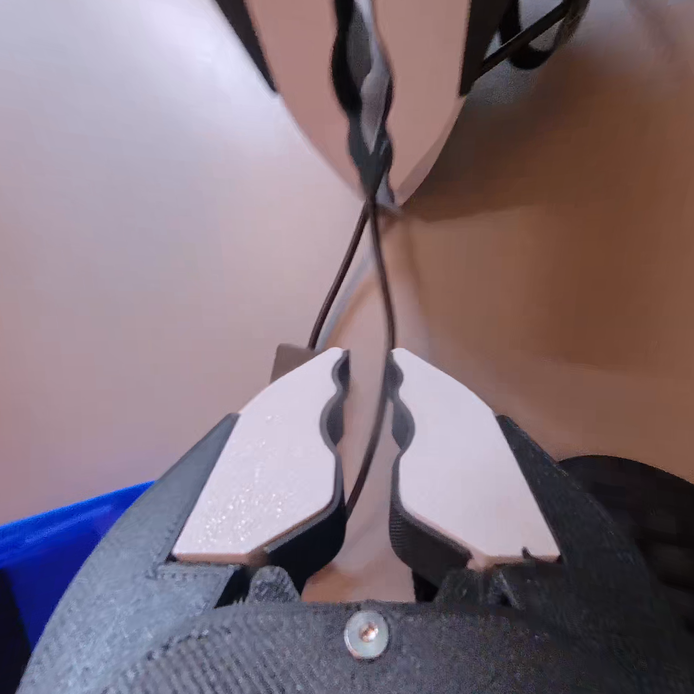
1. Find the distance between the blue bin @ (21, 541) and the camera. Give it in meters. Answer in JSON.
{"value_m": 0.139}
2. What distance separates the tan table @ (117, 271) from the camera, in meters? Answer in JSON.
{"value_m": 0.225}
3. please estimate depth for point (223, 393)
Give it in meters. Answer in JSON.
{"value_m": 0.203}
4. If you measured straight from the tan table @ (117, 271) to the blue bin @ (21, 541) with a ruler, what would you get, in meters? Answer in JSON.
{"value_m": 0.143}
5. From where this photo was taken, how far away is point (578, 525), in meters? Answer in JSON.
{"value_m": 0.063}
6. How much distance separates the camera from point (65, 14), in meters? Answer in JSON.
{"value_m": 0.244}
